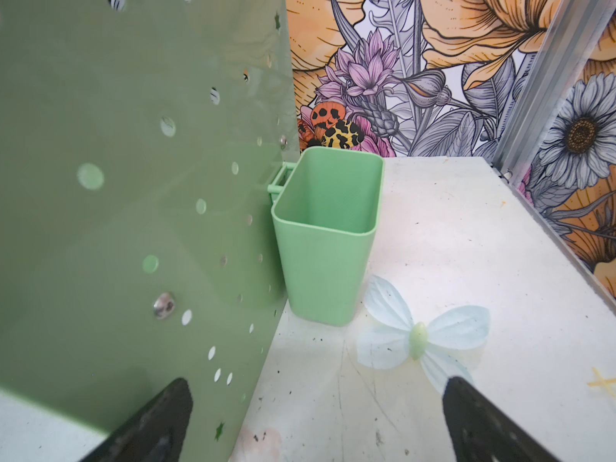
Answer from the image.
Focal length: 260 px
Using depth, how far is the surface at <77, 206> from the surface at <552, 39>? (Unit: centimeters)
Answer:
50.3 centimeters
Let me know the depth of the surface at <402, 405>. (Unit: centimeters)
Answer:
16.9 centimeters
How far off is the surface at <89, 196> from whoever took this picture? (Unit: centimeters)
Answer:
6.7 centimeters
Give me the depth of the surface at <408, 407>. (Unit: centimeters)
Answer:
16.9 centimeters
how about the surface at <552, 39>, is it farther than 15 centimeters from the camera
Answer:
yes
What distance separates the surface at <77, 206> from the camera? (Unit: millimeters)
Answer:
65 millimeters
